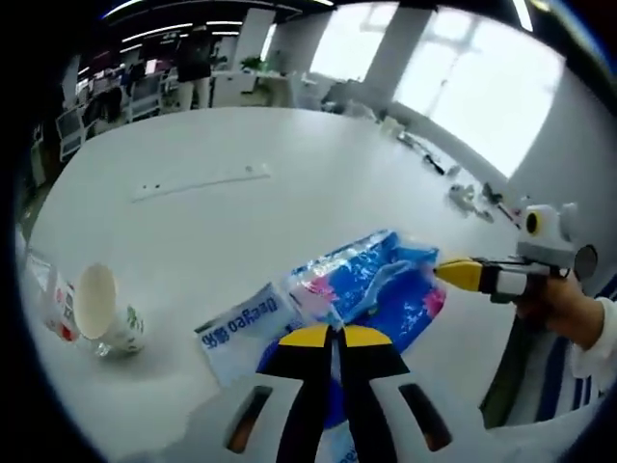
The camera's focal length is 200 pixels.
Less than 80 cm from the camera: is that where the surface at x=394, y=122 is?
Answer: No.
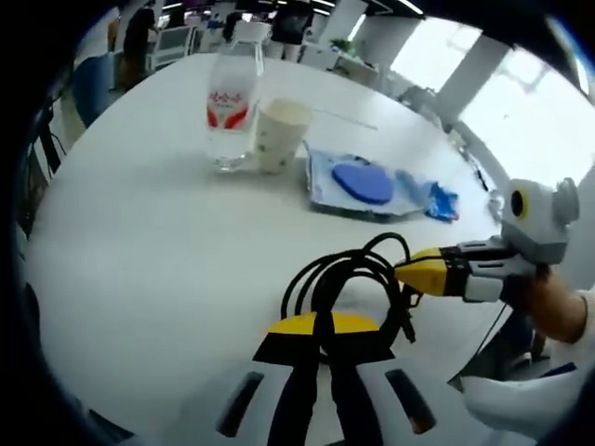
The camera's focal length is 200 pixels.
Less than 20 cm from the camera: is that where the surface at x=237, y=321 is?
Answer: Yes.
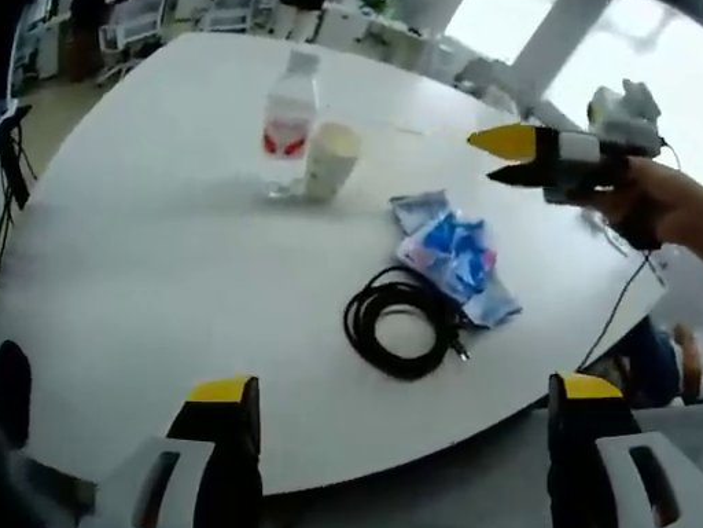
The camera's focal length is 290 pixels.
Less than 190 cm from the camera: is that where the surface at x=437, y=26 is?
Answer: No.
